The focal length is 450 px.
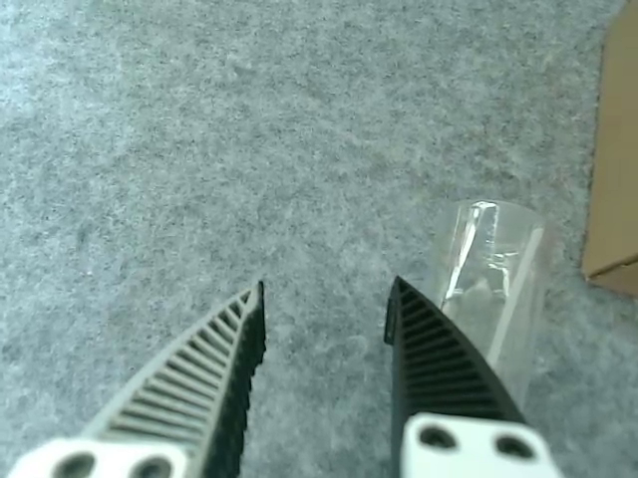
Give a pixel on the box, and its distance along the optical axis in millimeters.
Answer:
[619,149], 189 millimeters

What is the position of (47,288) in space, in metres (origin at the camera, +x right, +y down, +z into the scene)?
(-0.107, 0.016, 0.177)

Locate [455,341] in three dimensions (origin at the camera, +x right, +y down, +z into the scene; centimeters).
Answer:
(3.2, 2.2, 10.5)

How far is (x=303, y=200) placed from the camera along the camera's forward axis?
193 millimetres

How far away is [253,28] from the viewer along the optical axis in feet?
0.736

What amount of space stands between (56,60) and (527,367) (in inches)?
9.78

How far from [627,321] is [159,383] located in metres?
0.176

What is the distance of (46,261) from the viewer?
181mm

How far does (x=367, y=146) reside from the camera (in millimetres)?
203

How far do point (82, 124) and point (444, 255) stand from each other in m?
0.169

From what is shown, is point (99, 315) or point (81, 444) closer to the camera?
point (81, 444)

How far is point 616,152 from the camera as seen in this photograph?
190 mm

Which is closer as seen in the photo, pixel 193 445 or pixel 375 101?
pixel 193 445

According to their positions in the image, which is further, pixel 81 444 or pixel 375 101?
pixel 375 101

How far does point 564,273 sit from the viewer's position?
184 mm

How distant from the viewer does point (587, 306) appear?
0.180m

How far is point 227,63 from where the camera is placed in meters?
0.216

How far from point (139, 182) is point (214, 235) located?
4.2cm
